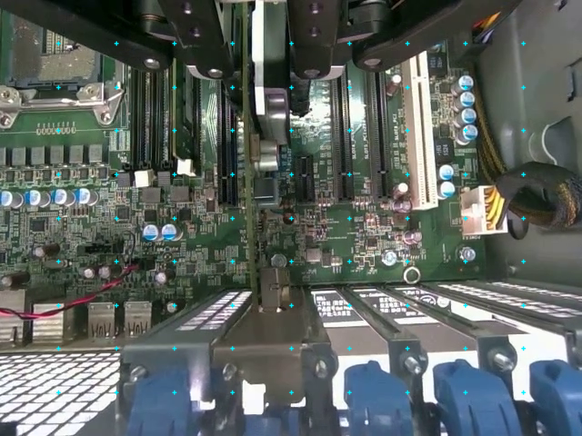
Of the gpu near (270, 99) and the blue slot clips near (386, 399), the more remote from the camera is the gpu.
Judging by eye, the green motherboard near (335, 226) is 19.1 centimeters from the camera.
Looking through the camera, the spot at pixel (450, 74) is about 19.5 centimeters away.
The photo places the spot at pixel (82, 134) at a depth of 19.5 centimeters.
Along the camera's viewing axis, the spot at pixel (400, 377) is 7.8 centimeters out.
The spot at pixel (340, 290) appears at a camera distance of 17.7 centimeters.
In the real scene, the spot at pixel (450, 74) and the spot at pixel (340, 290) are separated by 13.3 centimeters, point to point.
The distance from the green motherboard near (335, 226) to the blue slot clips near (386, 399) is 12.7 centimeters.
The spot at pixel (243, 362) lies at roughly 8.1 centimeters from the camera.
